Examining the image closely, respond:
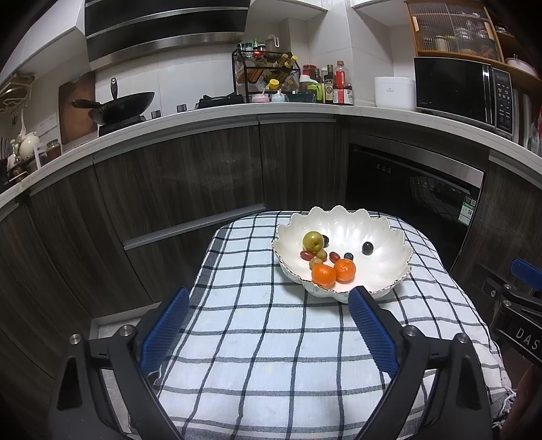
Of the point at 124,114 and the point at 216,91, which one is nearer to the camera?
the point at 124,114

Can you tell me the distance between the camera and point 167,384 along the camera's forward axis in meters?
0.212

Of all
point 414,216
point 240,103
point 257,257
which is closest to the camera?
point 257,257

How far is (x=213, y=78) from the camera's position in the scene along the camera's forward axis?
3.098 ft

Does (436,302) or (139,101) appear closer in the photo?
(436,302)

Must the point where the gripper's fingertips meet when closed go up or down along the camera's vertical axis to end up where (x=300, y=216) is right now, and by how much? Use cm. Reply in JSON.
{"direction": "up", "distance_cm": 6.8}

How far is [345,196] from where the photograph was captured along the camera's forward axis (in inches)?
37.54

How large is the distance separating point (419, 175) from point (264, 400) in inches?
29.17

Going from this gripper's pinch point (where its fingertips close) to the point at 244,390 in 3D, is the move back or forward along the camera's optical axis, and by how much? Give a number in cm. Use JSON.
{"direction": "forward", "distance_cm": 8.5}

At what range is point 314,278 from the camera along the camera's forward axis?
35.8 centimetres

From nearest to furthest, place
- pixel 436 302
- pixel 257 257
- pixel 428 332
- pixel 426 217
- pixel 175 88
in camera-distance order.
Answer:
pixel 428 332, pixel 436 302, pixel 257 257, pixel 426 217, pixel 175 88

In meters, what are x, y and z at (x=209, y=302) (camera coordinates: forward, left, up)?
(0.356, 0.109, -0.133)

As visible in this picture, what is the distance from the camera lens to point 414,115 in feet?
1.500

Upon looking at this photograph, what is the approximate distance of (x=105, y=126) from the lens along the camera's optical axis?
574 millimetres

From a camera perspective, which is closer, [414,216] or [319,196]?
[414,216]

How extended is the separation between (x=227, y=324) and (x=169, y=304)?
26.0 cm

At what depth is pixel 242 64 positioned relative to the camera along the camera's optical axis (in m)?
0.821

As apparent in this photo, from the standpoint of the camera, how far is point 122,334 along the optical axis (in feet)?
0.204

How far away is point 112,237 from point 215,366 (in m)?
0.641

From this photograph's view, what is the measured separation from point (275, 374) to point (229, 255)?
0.293 metres

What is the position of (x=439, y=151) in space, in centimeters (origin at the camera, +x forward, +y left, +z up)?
(44.9, -52.8, 24.3)

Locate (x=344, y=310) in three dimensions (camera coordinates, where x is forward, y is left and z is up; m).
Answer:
(0.324, -0.131, -0.139)

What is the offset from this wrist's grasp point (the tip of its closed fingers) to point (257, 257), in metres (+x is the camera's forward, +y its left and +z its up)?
(0.333, 0.025, -0.026)

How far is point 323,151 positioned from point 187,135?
1.829 ft

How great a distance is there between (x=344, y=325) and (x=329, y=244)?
0.219 meters

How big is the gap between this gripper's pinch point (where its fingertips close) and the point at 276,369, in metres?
0.195

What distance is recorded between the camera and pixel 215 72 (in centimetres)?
92.8
